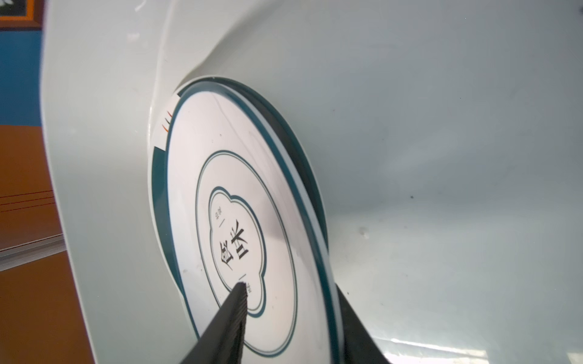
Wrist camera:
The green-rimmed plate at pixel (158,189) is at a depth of 20.1 cm.
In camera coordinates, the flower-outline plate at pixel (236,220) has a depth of 13.9 cm.
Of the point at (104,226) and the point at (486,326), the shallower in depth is the point at (486,326).
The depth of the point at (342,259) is 12.7 cm.
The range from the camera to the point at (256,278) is 13.6 cm.
